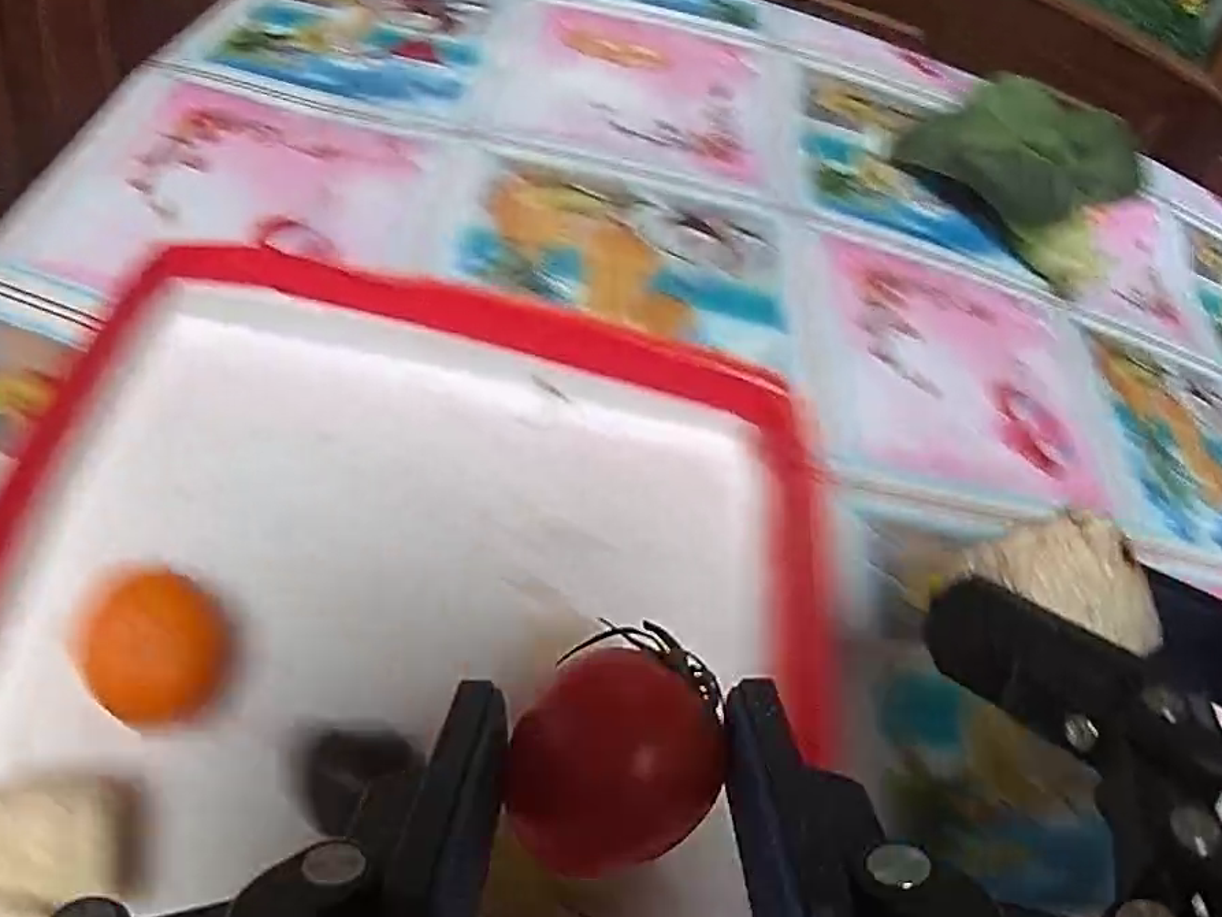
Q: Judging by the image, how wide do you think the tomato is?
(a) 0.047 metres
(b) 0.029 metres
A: b
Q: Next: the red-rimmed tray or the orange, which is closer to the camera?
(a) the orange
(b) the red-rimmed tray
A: a
